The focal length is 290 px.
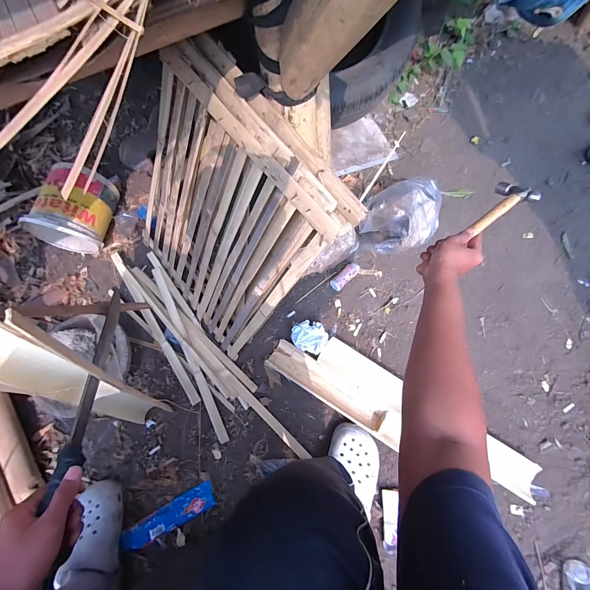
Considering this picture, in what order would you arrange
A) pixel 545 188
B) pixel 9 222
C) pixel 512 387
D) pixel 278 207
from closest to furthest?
pixel 278 207 → pixel 512 387 → pixel 545 188 → pixel 9 222

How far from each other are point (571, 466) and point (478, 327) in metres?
0.346

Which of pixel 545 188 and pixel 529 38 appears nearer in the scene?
pixel 545 188

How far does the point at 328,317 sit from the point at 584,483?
0.661 meters

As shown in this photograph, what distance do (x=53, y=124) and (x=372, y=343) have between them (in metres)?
1.390

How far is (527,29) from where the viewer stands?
987 millimetres

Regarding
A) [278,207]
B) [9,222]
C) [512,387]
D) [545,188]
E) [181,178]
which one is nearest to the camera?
[278,207]

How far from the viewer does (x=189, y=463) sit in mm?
683

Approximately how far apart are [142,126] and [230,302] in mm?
841

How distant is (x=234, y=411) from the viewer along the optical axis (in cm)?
72.0

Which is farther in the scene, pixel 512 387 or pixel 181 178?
pixel 512 387

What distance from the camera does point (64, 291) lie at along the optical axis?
827 millimetres

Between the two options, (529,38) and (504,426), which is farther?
(529,38)

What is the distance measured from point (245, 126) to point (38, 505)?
1.934 ft

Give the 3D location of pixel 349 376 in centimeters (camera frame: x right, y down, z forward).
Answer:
(13.9, 20.8, 72.9)

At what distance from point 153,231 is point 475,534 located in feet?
2.873

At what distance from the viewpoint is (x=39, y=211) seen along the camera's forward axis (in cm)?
72.7

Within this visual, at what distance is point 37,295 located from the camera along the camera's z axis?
0.832m

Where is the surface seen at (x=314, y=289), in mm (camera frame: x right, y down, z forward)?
(55, -15, 798)

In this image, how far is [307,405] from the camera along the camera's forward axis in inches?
28.23

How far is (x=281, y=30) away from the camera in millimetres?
357

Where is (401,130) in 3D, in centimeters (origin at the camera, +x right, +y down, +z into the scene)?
(34.7, -53.7, 93.3)

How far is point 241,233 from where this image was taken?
548 mm
